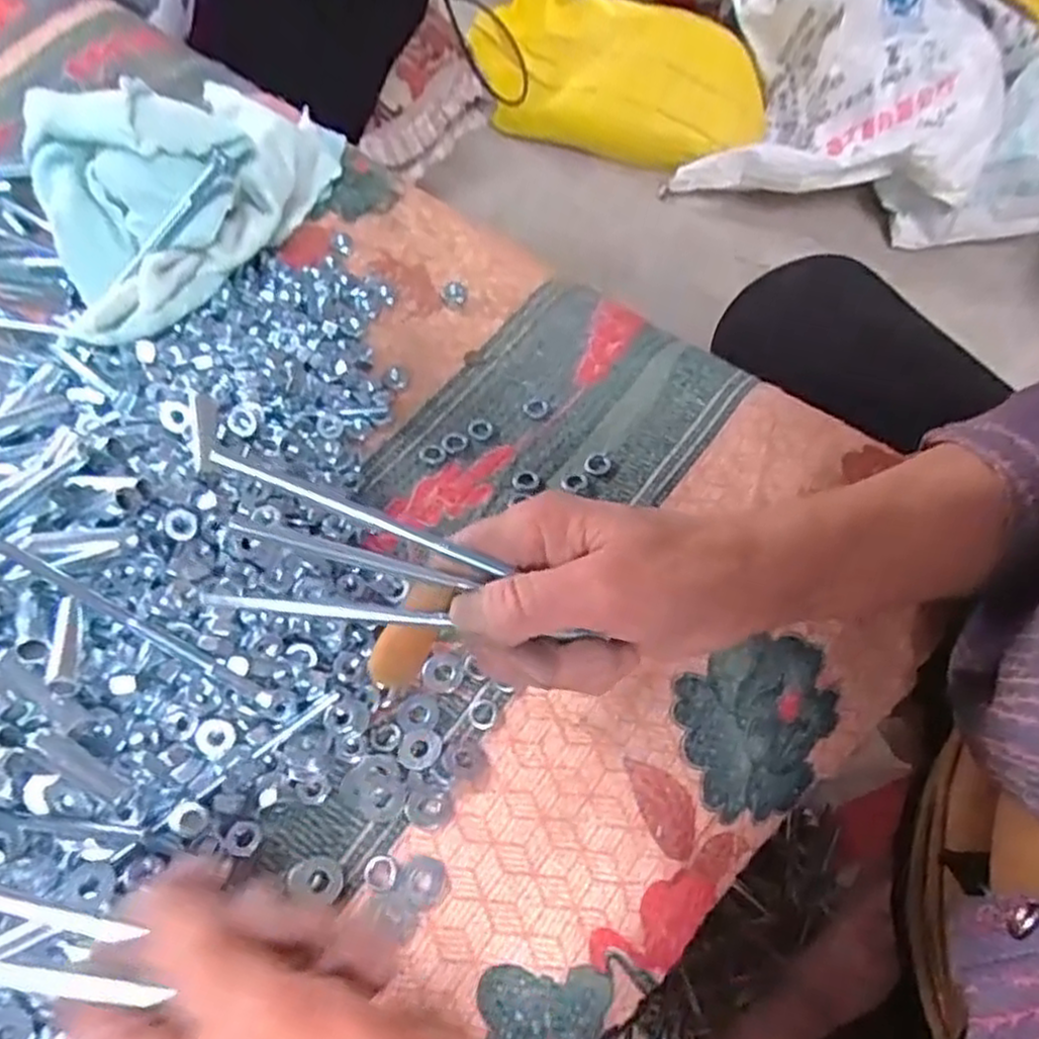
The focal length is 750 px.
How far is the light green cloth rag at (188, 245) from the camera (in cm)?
40.3
